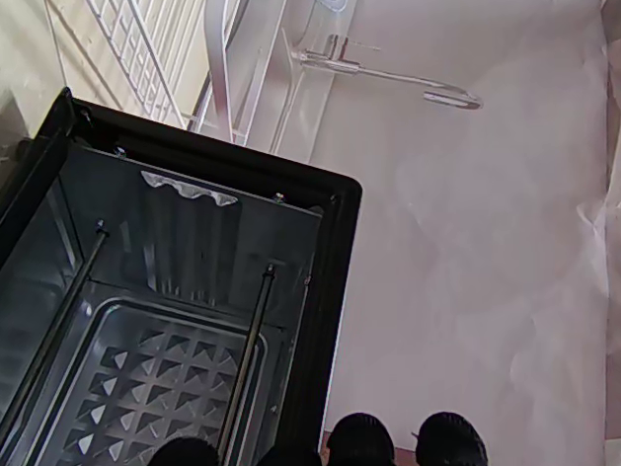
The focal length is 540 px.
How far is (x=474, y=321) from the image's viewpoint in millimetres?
659

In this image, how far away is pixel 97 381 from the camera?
40.1 cm

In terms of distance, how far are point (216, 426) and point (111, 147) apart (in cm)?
20.4

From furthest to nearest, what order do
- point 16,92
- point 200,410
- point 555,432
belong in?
point 555,432 → point 200,410 → point 16,92

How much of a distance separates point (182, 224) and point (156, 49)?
0.672 feet

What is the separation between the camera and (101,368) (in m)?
0.405

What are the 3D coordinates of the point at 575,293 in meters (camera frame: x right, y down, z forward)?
(0.358, 0.082, 0.689)

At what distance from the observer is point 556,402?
0.630 metres

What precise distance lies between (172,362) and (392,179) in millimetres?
422

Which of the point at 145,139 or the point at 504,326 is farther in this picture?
the point at 504,326

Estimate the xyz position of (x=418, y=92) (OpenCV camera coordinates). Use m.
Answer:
(0.161, -0.208, 0.796)

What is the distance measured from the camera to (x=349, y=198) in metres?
0.301

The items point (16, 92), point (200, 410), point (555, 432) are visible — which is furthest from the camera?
point (555, 432)

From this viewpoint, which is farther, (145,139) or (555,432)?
(555,432)

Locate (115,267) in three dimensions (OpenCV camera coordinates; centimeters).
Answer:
(-13.7, 2.5, 40.3)

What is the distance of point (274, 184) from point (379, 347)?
0.371 m

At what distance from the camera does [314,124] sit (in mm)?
757

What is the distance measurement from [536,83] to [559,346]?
42.0 cm

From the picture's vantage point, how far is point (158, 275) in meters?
0.405

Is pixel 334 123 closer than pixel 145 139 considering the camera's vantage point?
No

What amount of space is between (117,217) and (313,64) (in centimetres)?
50.8

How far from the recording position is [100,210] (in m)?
0.354

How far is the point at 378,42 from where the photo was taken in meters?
0.825
